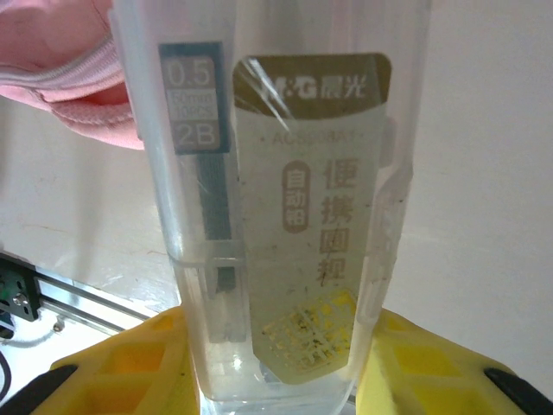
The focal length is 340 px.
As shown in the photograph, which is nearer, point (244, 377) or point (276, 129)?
point (276, 129)

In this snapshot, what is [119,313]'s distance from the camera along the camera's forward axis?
332mm

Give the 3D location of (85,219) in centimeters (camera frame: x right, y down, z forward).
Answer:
(-16.9, 1.0, 30.0)

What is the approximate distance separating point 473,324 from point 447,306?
0.062 feet

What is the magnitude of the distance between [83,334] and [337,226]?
402 mm

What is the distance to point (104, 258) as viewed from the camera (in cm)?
31.1

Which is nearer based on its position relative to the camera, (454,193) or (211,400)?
(211,400)

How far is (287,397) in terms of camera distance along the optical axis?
91 mm

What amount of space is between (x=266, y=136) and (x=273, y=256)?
24 millimetres

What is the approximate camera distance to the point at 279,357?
8.2 cm

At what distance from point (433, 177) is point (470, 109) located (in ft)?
0.126

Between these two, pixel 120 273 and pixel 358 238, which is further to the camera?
pixel 120 273

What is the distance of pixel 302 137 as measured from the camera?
0.198 feet

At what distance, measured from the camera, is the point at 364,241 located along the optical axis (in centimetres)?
7.0

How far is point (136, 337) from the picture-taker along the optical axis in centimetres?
7.5

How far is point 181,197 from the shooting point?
68 millimetres

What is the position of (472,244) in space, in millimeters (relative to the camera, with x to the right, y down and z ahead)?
(111, 21, 190)
